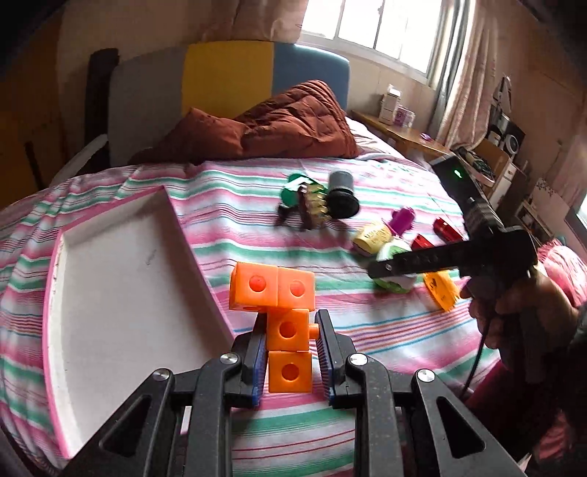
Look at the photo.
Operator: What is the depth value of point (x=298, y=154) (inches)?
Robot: 18.1 in
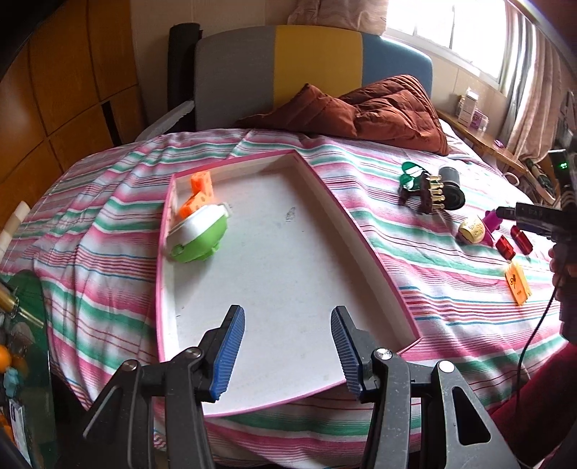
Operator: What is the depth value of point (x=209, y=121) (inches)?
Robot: 34.2 in
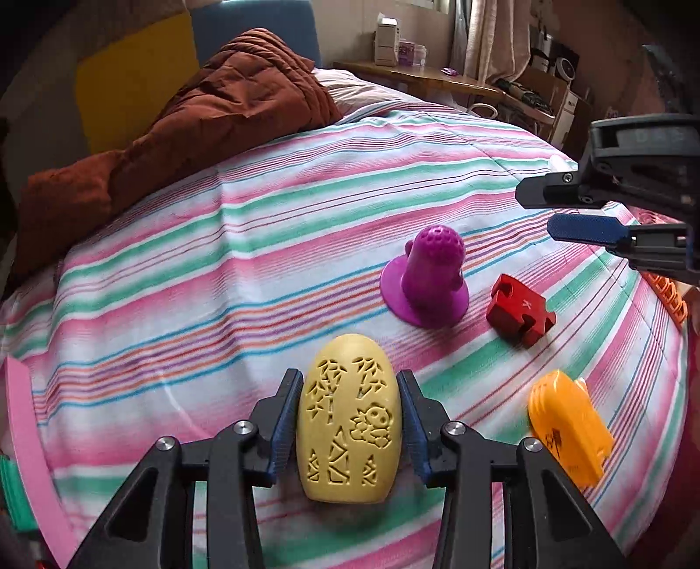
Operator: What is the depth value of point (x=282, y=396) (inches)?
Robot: 3.7 in
